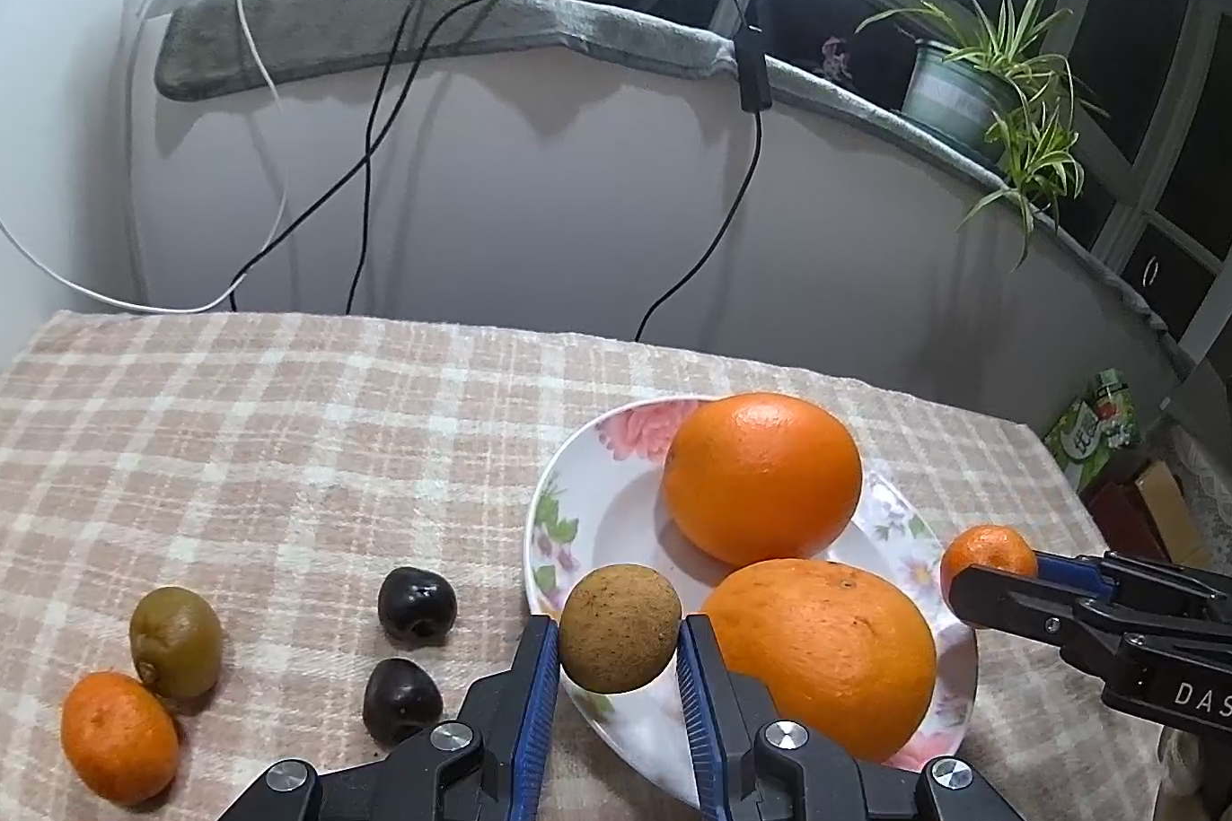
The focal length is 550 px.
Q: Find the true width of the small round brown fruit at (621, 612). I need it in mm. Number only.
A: 25
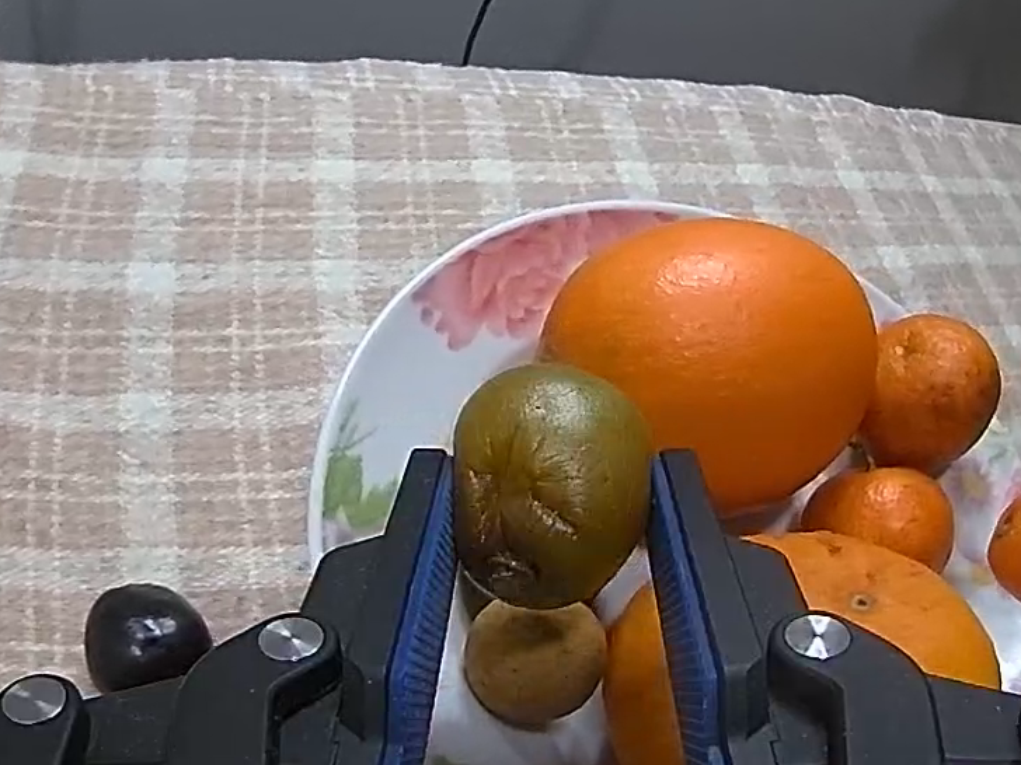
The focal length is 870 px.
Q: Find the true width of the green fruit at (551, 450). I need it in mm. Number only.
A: 26
